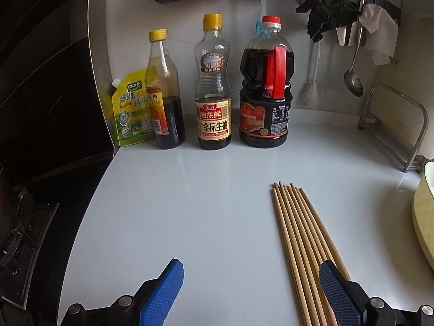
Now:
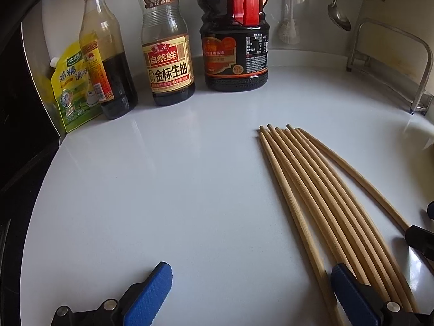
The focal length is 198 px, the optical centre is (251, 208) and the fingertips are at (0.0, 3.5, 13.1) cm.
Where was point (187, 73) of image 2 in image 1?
[227, 129]
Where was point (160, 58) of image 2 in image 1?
[209, 115]
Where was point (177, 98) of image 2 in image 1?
[217, 145]
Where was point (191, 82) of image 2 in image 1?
[229, 135]
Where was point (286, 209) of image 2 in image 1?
[285, 252]
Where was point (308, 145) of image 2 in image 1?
[302, 203]
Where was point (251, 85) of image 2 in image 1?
[273, 144]
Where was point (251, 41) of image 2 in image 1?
[276, 111]
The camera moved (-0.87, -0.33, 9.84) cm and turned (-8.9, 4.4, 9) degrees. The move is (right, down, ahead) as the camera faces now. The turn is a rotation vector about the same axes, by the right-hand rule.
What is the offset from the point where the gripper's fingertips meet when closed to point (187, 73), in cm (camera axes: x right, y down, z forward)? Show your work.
Same point in image 1: (227, 129)
Lens distortion: too large to triangulate
Depth by eye ≈ 21.4 cm
Right of the camera ≈ -8.8 cm
Down from the camera ≈ -18.4 cm
Offset = (right, down, depth) − fingertips = (-8.8, -18.4, 21.4) − (0.0, 3.5, 13.1) = (-8.8, -21.9, 8.3) cm
Between the fingers? no
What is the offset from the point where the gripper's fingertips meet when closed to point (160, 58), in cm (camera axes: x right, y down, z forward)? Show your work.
Same point in image 1: (209, 115)
Lens distortion: too large to triangulate
Depth by eye ≈ 17.4 cm
Right of the camera ≈ -11.4 cm
Down from the camera ≈ -18.8 cm
Offset = (right, down, depth) − fingertips = (-11.4, -18.8, 17.4) − (0.0, 3.5, 13.1) = (-11.4, -22.3, 4.3) cm
Between the fingers? no
